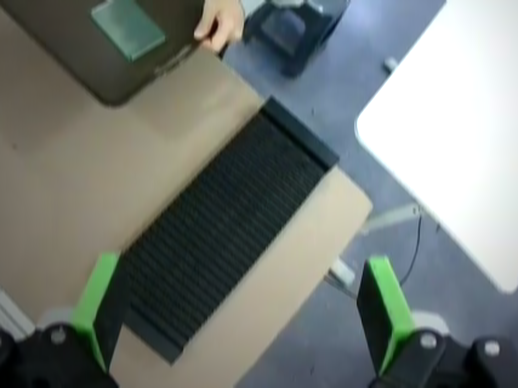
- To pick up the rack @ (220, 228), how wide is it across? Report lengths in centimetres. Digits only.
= 17.7
